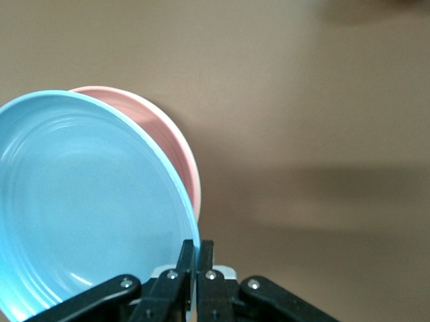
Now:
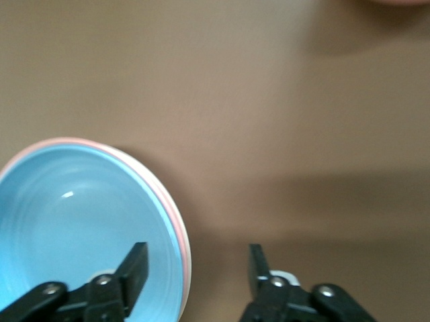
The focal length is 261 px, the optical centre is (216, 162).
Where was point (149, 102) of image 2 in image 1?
[172, 56]
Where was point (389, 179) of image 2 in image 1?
[381, 139]
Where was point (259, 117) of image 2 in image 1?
[273, 77]
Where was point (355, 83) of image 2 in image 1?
[362, 51]
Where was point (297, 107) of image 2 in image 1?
[308, 70]
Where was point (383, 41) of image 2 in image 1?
[393, 13]
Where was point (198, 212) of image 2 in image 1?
[210, 160]
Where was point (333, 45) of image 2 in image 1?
[347, 14]
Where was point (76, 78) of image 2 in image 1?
[103, 29]
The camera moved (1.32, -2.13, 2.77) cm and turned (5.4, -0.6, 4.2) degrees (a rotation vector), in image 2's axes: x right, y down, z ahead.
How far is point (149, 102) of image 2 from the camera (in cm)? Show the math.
Match in image 1: (172, 56)
Lens distortion: small
Corrected for the turn = (172, 56) rotated by (-5.4, 0.6, -4.2) degrees = (170, 87)
Parallax in x = 170 - 149 = 21 px
Pixels from centre = 170 - 216 = -46 px
Depth = (focal length × move right - pixels from centre × move ahead) / parallax = (261 × 1.32 - (-46) × 2.77) / 21 = (344.52 - (-127.42)) / 21 = 471.94 / 21 = 22.5 cm
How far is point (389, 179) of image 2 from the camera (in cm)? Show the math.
Match in image 1: (381, 139)
Lens distortion: small
Corrected for the turn = (381, 139) rotated by (-5.4, 0.6, -4.2) degrees = (383, 151)
Parallax in y = 151 - 179 = -28 px
Pixels from centre = 151 - 162 = -11 px
Depth = (focal length × move down - pixels from centre × move ahead) / parallax = (261 × (-2.13) - (-11) × 2.77) / (-28) = (-555.93 - (-30.47)) / (-28) = -525.46 / (-28) = 18.8 cm
